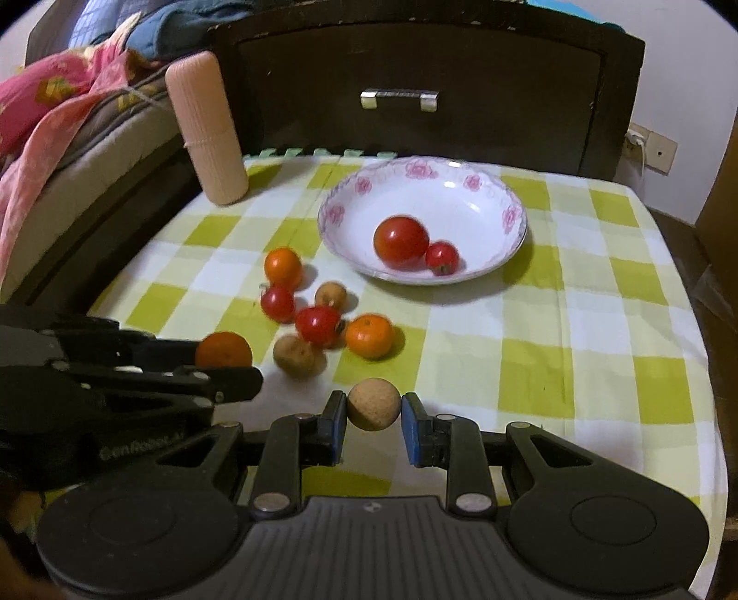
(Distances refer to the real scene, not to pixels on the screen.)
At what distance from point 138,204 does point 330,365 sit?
33.3cm

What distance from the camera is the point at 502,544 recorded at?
0.145 ft

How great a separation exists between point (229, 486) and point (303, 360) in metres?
0.15

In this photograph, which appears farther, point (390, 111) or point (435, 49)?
point (390, 111)

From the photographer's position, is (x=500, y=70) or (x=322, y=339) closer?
(x=322, y=339)

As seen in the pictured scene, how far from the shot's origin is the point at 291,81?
35.8cm

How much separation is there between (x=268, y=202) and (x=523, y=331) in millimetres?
301

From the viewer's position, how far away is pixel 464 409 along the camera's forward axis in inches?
8.19

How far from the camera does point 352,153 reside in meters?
0.41

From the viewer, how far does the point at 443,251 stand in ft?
0.82

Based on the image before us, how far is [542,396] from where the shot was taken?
20.5cm

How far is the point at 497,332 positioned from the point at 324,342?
0.12m

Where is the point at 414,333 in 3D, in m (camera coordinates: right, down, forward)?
(0.030, 0.010, 0.246)

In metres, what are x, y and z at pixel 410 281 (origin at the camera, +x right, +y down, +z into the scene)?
(0.026, -0.026, 0.233)

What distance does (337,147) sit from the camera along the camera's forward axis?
0.42 m

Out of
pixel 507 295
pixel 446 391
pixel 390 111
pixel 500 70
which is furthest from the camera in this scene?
pixel 390 111

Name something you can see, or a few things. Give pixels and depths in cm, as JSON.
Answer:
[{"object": "metal handle", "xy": [369, 100], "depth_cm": 34.2}, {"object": "tan round fruit", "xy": [374, 404], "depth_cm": 13.3}]

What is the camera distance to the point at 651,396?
7.31 inches
